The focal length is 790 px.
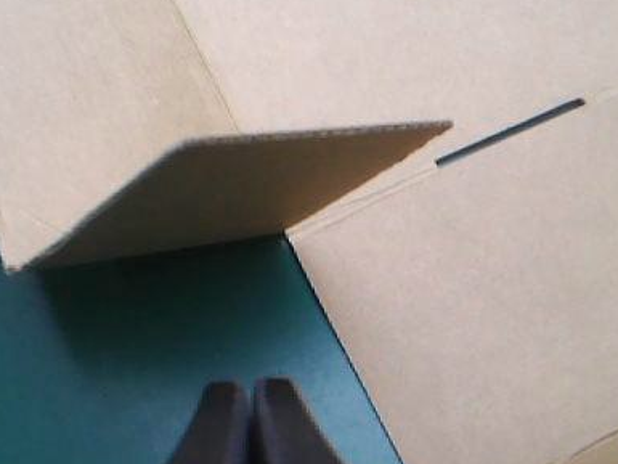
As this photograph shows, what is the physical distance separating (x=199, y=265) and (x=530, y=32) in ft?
0.493

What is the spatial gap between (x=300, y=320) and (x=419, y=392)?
44 mm

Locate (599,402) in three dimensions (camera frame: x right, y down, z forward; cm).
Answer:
(8.9, 5.3, 25.6)

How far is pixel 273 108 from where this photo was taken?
0.289m

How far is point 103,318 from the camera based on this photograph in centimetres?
25.9

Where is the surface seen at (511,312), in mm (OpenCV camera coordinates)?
(65, 26, 265)

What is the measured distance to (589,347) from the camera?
10.31 inches

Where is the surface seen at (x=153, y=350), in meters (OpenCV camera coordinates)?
(-0.051, 0.039, 0.256)

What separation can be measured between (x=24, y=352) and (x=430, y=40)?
0.601 feet

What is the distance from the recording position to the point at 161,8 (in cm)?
29.8

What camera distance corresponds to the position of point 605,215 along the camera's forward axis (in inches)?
10.95

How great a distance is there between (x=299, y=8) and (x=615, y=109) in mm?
120

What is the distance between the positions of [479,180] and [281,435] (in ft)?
0.654

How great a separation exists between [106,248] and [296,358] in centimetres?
7.2

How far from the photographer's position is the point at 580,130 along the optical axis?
0.289 m

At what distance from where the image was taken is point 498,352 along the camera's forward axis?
0.853 feet

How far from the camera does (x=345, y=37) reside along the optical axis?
0.986ft

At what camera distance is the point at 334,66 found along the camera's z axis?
0.972 feet
